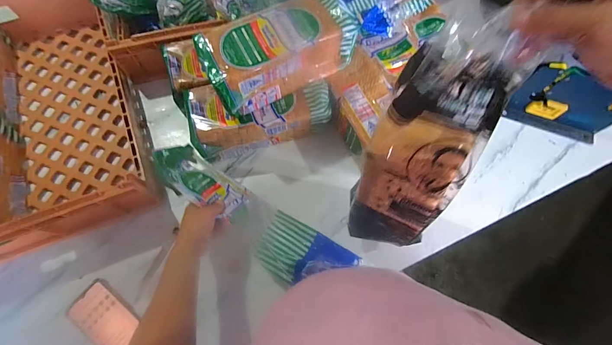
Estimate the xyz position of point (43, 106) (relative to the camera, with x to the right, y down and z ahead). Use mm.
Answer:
(-592, -149, 683)

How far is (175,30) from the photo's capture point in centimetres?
63.1

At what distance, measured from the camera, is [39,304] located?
55.6 cm

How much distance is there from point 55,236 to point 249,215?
38.5 centimetres

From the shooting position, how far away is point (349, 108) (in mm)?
591

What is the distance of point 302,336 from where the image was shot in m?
0.247

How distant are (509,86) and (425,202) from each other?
0.164m

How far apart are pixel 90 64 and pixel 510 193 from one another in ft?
3.290

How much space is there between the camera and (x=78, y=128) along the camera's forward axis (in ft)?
2.190

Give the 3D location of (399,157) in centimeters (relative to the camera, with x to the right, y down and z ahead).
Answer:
(10.7, -1.7, 35.0)

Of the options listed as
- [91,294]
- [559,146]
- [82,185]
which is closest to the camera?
[91,294]

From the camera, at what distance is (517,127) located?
2.310ft

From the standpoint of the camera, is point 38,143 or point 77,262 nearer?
point 77,262

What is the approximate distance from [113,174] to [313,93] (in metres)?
0.449

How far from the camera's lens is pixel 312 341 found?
0.245m

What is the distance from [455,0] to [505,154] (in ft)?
1.640

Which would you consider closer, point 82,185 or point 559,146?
point 82,185

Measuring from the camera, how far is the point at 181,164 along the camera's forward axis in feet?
1.910

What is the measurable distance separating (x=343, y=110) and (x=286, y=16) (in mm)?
196

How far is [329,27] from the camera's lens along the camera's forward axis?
0.525 metres

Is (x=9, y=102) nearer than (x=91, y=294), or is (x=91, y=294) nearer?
(x=91, y=294)

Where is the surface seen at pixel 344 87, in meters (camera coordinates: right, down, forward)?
(0.077, -0.170, 0.608)

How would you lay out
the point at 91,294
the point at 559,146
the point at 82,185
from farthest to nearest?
the point at 559,146 → the point at 82,185 → the point at 91,294
